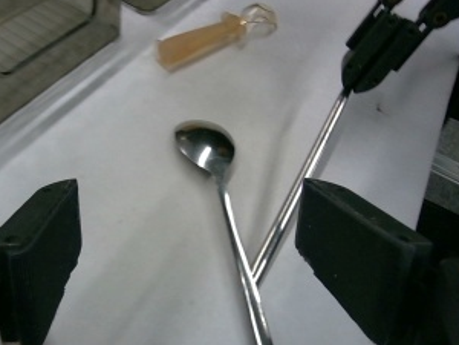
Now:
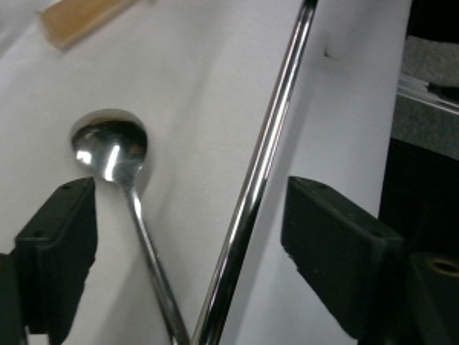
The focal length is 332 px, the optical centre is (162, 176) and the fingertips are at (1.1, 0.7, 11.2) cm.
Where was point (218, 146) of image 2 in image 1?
[286, 163]
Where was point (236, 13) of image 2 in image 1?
[306, 66]
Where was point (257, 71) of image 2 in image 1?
[320, 112]
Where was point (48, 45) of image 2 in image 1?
[158, 66]
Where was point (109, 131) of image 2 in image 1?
[204, 135]
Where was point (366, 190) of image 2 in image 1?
[404, 214]
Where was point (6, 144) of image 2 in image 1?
[123, 132]
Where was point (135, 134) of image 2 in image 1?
[223, 140]
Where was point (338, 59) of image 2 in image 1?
[388, 114]
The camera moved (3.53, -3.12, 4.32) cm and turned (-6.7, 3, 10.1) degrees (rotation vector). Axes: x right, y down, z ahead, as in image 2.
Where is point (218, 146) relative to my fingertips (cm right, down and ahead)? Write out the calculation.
In image 1: (286, 163)
Lens distortion: small
Without the rotation = (286, 163) rotated by (6.7, -3, -10.1) degrees = (261, 104)
Parallax in x = 261 - 218 = 43 px
Pixels from centre = 261 - 162 = 99 px
Depth = (focal length × move right - pixels from centre × move ahead) / parallax = (332 × 3.53 - 99 × 4.32) / 43 = (1171.96 - 427.68) / 43 = 744.28 / 43 = 17.3 cm
Right of the camera = (x - centre x) × depth / focal length = (218 - 162) × 17.3 / 332 = 2.9 cm
Down from the camera = (y - centre y) × depth / focal length = (146 - 176) × 17.3 / 332 = -1.6 cm
Offset = (right, down, depth) - fingertips = (2.9, -1.6, 17.3) - (1.1, 0.7, 11.2) = (1.8, -2.3, 6.1) cm
Between the fingers? no
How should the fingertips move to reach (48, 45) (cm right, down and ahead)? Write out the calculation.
In image 1: (158, 66)
Lens distortion: small
Without the rotation = (158, 66) rotated by (6.7, -3, -10.1) degrees = (116, 25)
Parallax in x = 116 - 48 = 68 px
Pixels from centre = 116 - 162 = -46 px
Depth = (focal length × move right - pixels from centre × move ahead) / parallax = (332 × 3.53 - (-46) × 4.32) / 68 = (1171.96 - (-198.72)) / 68 = 1370.68 / 68 = 20.2 cm
Right of the camera = (x - centre x) × depth / focal length = (48 - 162) × 20.2 / 332 = -6.9 cm
Down from the camera = (y - centre y) × depth / focal length = (45 - 176) × 20.2 / 332 = -8.0 cm
Offset = (right, down, depth) - fingertips = (-6.9, -8.0, 20.2) - (1.1, 0.7, 11.2) = (-8.0, -8.7, 9.0) cm
Between the fingers? no
